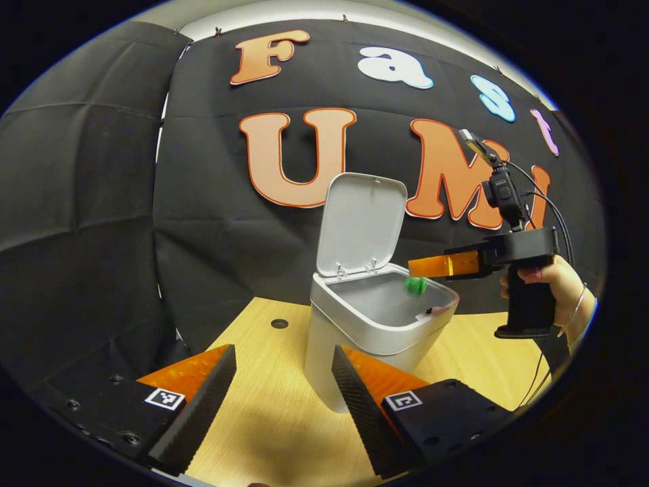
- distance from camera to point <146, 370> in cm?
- 42.4 cm
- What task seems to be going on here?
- Someone seems to be using a hand-held gripper to put a small green object into an open bin.
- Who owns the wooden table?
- Can't tell from the photo
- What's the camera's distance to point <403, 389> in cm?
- 8.0 cm
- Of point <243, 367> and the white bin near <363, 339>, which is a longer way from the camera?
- Point <243, 367>
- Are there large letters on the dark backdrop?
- Yes, there are
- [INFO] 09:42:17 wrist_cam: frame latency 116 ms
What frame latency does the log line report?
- 116 ms
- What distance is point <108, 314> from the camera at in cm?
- 32.9 cm
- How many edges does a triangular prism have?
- Nine edges
